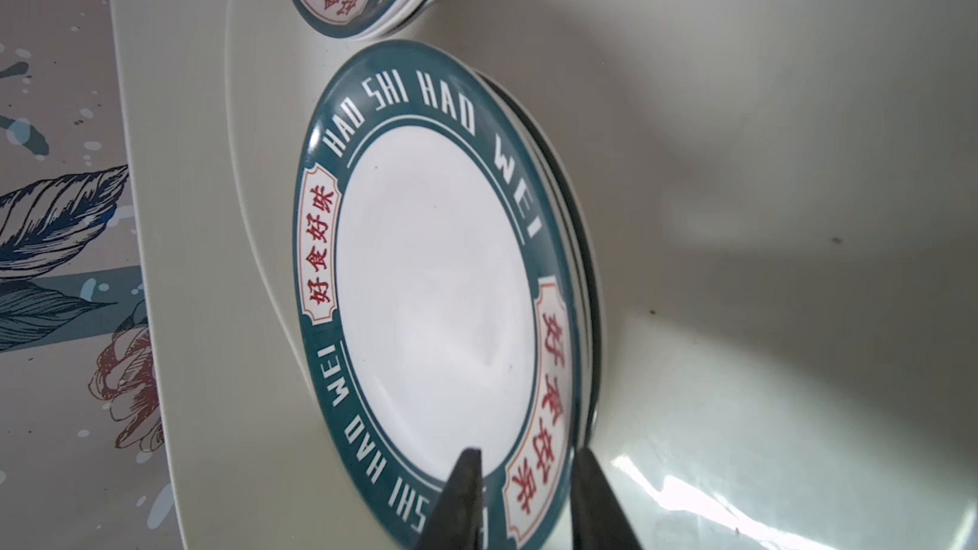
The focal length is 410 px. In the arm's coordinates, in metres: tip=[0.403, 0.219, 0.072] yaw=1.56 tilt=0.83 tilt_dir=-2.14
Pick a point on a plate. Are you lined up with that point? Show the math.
Plate: pixel (440, 326)
Spot straight below the gripper: (576, 429)
Offset right in the image ≈ -0.068 m
Offset up in the image ≈ 0.012 m
Image right, in the arm's axes = (cos(yaw), sin(yaw)) = (cos(1.56), sin(1.56)) = (0.011, 1.000)
Image up, in the arm's axes = (-sin(yaw), cos(yaw)) = (-1.000, 0.011)
Move = offset right * image right + offset up * image up = -0.068 * (0.011, 1.000) + 0.012 * (-1.000, 0.011) = (-0.013, -0.068) m
Target = tip + move = (0.403, 0.219) + (-0.013, -0.068) = (0.390, 0.151) m
Length of the move = sqrt((-0.013)^2 + (-0.068)^2) = 0.069 m
Lined up (within 0.02 m)? 0.069 >= 0.02, so no
